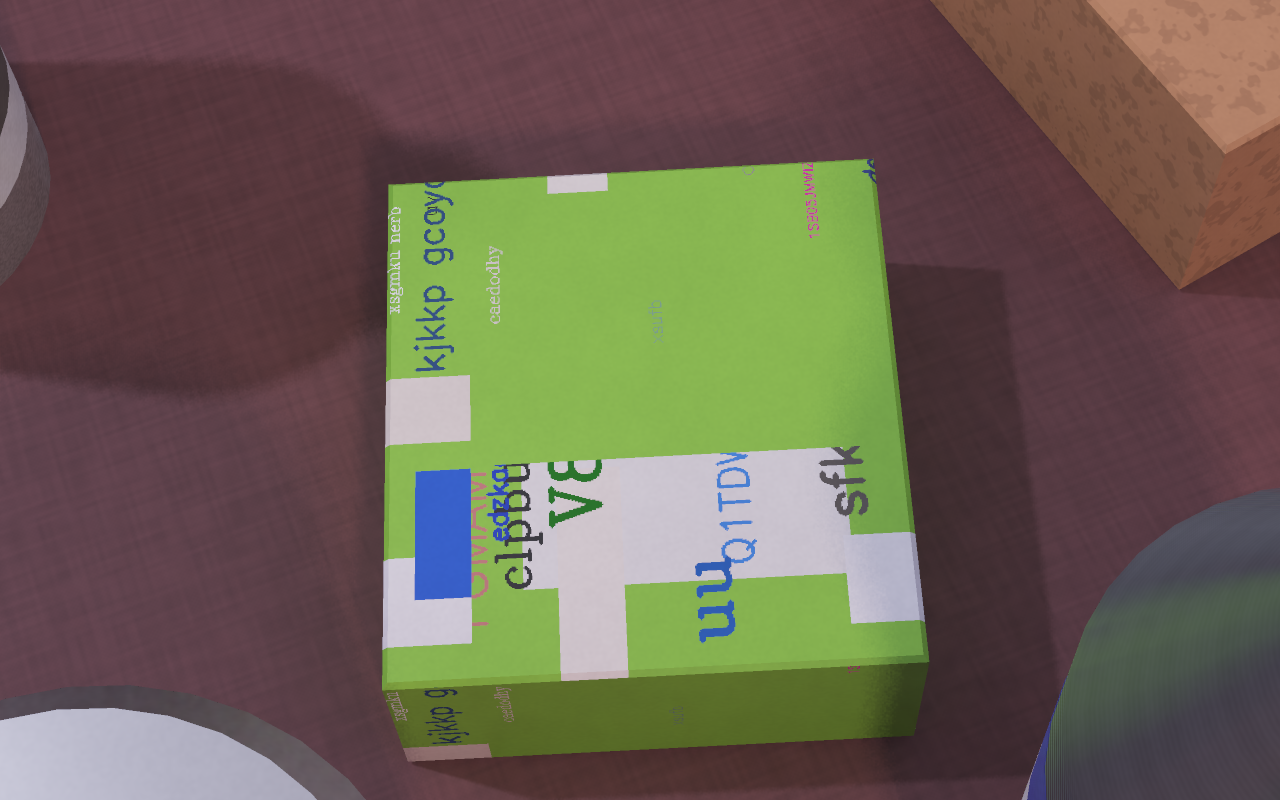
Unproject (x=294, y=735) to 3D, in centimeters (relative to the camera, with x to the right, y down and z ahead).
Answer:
(-5.2, 5.1, 34.1)

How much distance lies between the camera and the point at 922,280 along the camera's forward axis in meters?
0.376

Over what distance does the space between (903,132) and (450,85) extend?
0.080m

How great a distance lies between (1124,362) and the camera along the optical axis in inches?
14.45

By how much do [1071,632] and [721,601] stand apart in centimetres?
6.2

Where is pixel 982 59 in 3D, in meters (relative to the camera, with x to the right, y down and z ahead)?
(0.060, -0.060, 0.395)

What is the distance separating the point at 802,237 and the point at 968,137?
0.059 metres

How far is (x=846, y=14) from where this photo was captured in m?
0.403

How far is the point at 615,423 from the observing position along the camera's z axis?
0.330m

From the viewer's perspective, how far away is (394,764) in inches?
13.32

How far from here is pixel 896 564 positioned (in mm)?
318

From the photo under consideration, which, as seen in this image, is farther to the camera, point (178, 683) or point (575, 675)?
point (178, 683)

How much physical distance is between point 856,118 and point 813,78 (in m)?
0.011

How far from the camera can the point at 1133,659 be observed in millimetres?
222

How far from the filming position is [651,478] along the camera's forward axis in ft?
1.067

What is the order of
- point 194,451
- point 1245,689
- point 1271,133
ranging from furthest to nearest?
point 194,451, point 1271,133, point 1245,689

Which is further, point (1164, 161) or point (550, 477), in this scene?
point (1164, 161)
